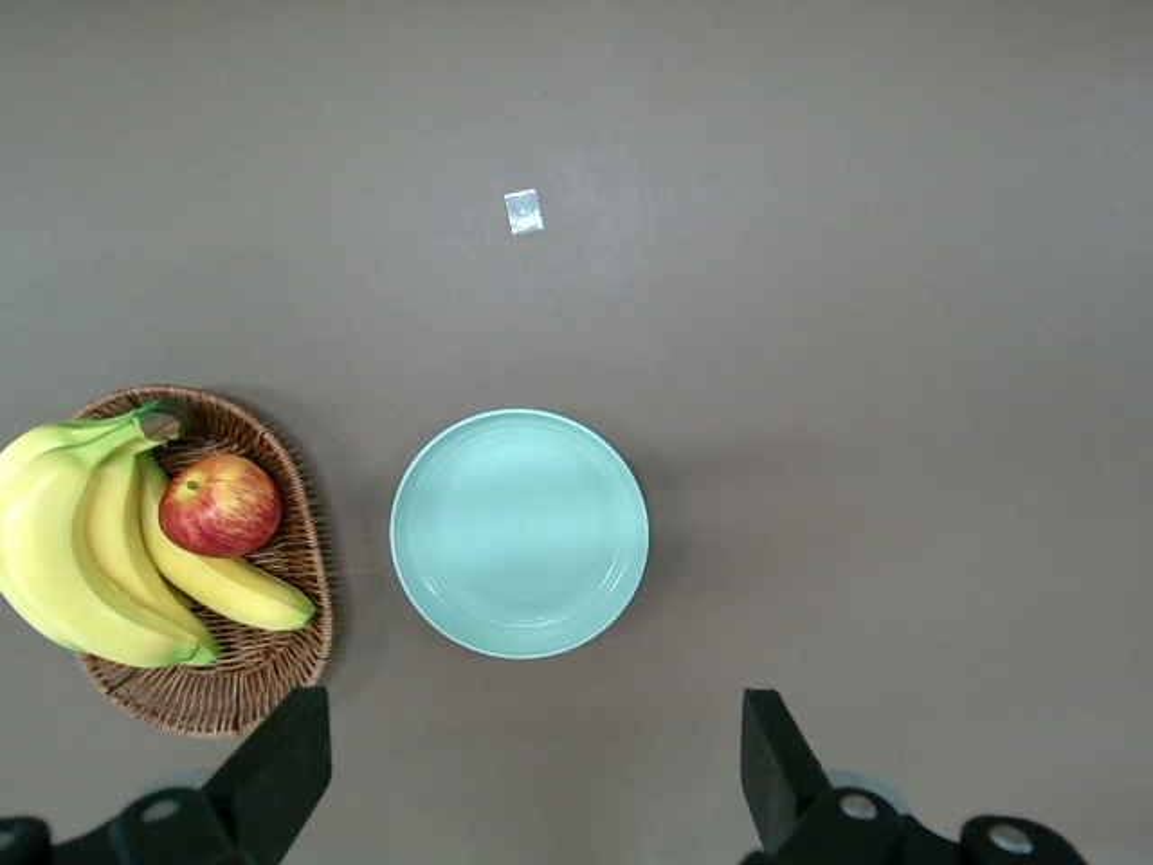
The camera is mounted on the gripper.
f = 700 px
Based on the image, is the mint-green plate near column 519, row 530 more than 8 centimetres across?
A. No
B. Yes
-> B. Yes
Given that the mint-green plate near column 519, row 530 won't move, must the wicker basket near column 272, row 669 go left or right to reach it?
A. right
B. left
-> A. right
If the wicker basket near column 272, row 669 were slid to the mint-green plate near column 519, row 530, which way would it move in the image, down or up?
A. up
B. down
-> A. up
